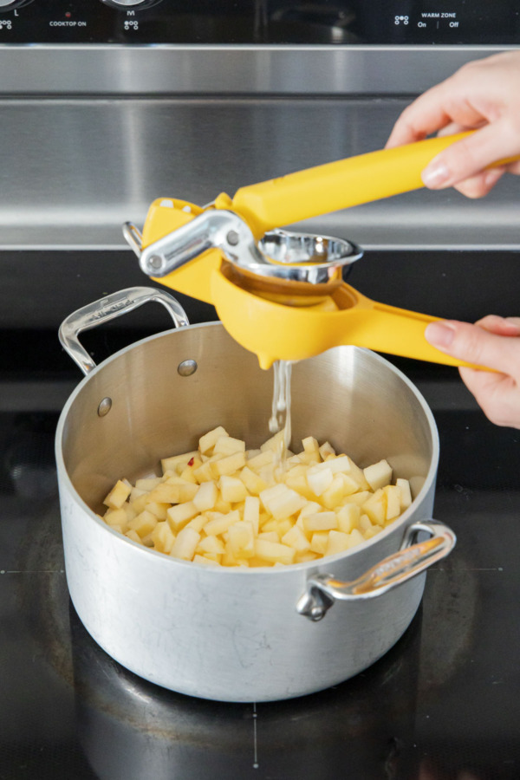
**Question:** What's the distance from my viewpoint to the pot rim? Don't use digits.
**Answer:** sixty-six centimetres

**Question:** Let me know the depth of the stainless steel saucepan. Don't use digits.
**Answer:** sixty-seven centimetres

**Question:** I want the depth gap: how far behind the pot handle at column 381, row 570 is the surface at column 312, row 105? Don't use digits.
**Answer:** thirty-six centimetres

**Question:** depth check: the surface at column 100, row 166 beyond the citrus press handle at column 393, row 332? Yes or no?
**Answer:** yes

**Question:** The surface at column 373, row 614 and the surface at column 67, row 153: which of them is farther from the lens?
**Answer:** the surface at column 67, row 153

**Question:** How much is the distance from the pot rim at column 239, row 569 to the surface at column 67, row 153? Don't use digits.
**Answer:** fifty-one centimetres

